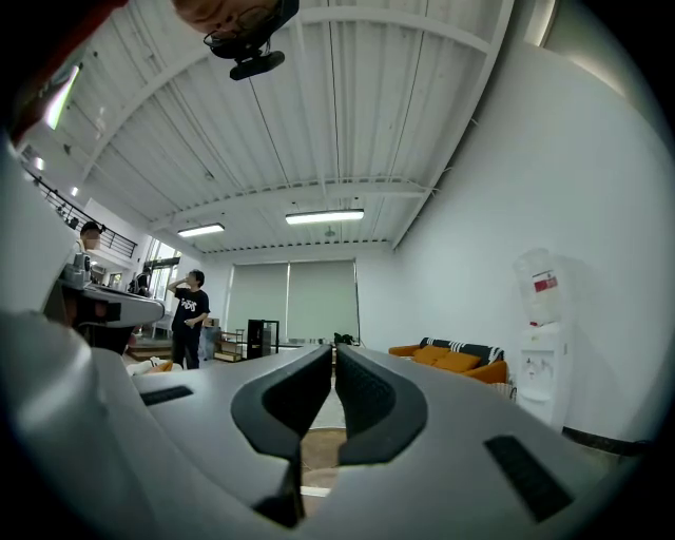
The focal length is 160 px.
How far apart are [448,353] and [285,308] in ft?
11.45

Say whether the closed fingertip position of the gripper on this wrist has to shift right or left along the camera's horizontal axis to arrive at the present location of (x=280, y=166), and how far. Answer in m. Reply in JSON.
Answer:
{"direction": "left", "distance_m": 0.705}

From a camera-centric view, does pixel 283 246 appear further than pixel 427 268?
Yes

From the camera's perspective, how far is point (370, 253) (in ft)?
12.81

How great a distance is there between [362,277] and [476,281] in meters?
2.55

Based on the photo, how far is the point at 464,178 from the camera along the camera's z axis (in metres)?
1.35

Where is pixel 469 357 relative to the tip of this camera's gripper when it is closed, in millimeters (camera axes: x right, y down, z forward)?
(1397, 848, 1113)

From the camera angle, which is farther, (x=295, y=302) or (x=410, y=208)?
(x=295, y=302)

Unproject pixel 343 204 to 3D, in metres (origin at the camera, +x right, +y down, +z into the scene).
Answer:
(0.147, -1.109, 2.578)

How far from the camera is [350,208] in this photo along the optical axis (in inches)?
105.80

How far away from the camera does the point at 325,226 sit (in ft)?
10.62

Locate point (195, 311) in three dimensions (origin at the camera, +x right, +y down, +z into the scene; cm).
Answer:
(-183.6, 55.8, 167.5)

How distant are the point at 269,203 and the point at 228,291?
3.13 m

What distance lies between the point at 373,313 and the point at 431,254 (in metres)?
1.88

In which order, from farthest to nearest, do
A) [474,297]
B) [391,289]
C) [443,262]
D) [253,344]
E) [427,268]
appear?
[391,289] → [253,344] → [427,268] → [443,262] → [474,297]

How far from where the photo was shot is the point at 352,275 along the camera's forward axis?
3932 mm

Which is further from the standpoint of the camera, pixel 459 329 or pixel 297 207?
pixel 297 207

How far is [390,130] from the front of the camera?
1.36 metres

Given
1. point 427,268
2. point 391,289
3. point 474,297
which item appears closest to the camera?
point 474,297

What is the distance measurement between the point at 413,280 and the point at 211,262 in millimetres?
5484

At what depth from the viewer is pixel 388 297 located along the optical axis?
3.57m

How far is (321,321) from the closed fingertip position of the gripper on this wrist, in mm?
3814

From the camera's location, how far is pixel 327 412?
4.794 feet

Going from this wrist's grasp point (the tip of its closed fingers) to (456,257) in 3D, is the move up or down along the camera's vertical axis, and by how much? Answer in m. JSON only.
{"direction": "up", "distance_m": 0.197}

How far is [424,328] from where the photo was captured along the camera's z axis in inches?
96.97

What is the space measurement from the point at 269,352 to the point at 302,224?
279.6 centimetres

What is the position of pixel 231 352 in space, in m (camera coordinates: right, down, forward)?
(-2.555, 2.069, 3.283)
